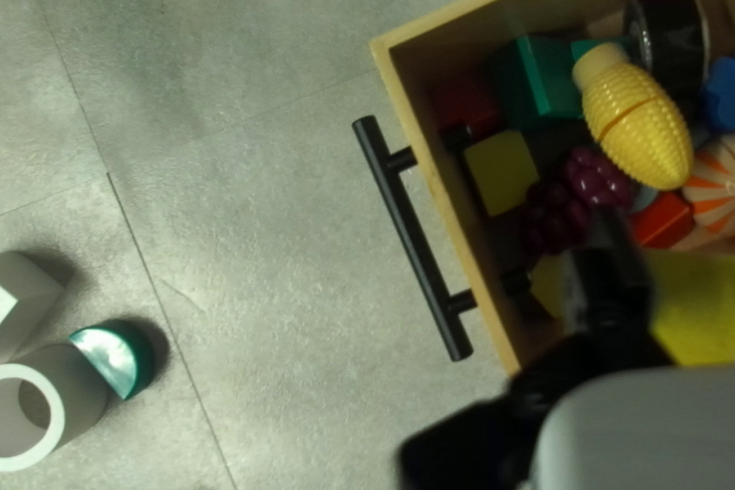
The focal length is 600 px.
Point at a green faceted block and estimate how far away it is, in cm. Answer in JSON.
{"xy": [114, 344], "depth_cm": 36.3}
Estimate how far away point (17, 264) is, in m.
0.370
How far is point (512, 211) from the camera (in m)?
0.344
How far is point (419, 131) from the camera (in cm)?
22.4
